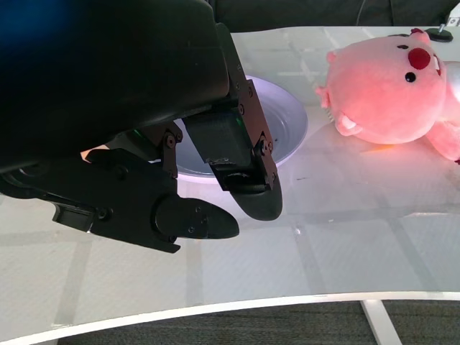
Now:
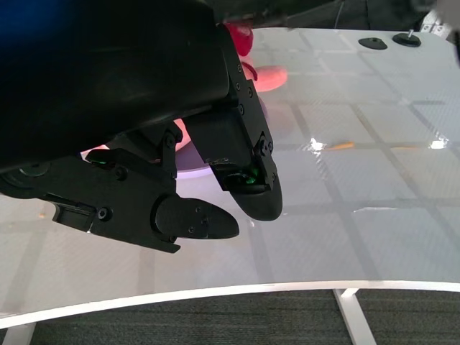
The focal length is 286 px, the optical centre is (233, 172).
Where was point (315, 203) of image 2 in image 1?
[360, 208]
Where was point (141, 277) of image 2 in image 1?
[190, 288]
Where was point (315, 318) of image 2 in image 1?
[339, 321]
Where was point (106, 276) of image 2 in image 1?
[154, 287]
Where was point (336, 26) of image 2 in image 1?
[358, 23]
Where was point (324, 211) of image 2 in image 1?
[371, 217]
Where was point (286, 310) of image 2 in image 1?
[309, 313]
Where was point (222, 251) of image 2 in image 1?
[270, 260]
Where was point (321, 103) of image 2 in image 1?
hidden
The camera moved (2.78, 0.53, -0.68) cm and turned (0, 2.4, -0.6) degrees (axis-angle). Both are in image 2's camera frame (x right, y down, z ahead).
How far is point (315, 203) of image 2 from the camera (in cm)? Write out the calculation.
Same point in image 1: (360, 208)
Lens distortion: small
Without the rotation = (360, 208) rotated by (0, -2.4, 0.6) degrees = (346, 209)
Parallax in x = 346 - 315 = 31 px
Pixels from centre = 346 - 233 = 113 px
Depth = (focal length * move right - pixels from centre * move ahead) / parallax = (286 * 2.78 - 113 * (-0.68)) / 31 = (795.08 - (-76.84)) / 31 = 871.92 / 31 = 28.1 cm
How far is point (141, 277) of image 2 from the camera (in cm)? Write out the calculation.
Same point in image 1: (190, 288)
Lens distortion: small
Without the rotation = (190, 288) rotated by (0, -2.4, 0.6) degrees = (176, 288)
Parallax in x = 176 - 141 = 35 px
Pixels from centre = 176 - 233 = -57 px
Depth = (focal length * move right - pixels from centre * move ahead) / parallax = (286 * 2.78 - (-57) * (-0.68)) / 35 = (795.08 - 38.76) / 35 = 756.32 / 35 = 21.6 cm
